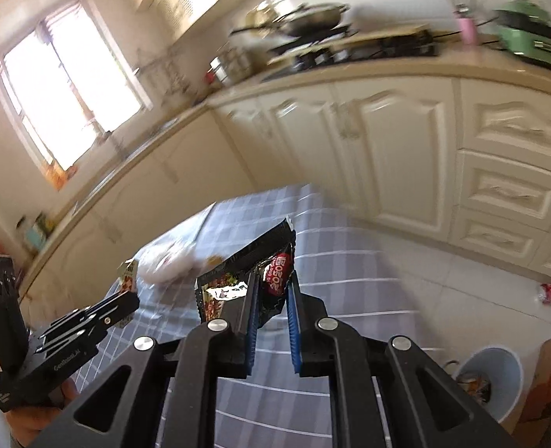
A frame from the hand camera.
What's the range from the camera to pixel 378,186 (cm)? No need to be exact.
89
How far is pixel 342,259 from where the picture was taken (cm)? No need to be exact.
26
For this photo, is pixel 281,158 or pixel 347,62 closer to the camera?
pixel 347,62
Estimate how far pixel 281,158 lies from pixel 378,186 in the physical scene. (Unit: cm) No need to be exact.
53
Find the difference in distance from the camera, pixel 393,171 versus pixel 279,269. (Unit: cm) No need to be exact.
66
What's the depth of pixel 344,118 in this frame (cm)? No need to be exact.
76
